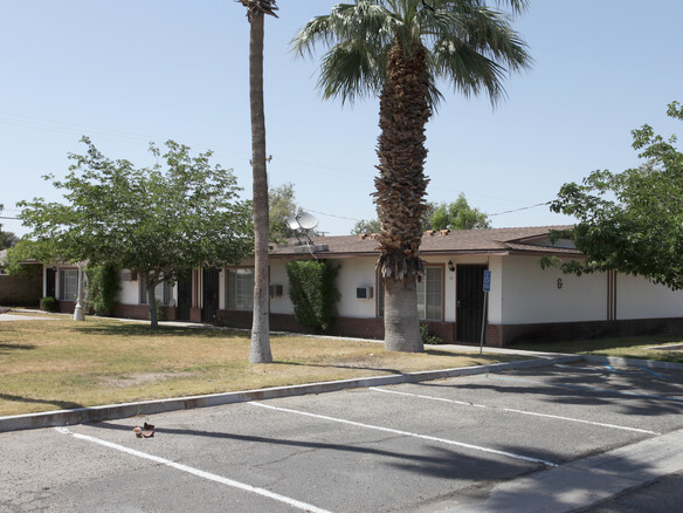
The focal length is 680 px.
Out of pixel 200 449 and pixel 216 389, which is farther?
pixel 216 389

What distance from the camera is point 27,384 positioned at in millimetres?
10175

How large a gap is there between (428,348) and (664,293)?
12.0 metres

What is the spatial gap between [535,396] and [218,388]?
488cm

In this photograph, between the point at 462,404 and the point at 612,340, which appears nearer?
the point at 462,404

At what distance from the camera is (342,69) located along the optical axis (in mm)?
15892

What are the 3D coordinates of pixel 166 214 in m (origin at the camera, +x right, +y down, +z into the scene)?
(-5.42, -1.29, 21.14)

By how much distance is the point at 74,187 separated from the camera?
66.9ft

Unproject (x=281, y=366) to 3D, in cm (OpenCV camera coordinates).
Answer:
(-113, 206, 1280)

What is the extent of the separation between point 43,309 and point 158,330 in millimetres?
13982

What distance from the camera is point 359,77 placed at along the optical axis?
635 inches

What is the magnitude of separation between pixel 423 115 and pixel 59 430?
10.4 meters

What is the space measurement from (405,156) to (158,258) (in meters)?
9.75

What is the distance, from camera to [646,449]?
725 cm

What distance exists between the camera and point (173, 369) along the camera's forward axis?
12434 millimetres

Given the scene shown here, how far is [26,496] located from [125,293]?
2569cm

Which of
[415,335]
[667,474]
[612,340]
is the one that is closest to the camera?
[667,474]

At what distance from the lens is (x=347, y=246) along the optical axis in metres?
22.5

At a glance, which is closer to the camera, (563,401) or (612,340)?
(563,401)

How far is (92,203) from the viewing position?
2028 centimetres

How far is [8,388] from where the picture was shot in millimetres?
9809

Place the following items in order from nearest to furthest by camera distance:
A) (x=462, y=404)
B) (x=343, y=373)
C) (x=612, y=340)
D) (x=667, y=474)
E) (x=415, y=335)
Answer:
(x=667, y=474) < (x=462, y=404) < (x=343, y=373) < (x=415, y=335) < (x=612, y=340)

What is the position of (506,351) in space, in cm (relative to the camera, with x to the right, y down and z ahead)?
(405, 233, 1656)
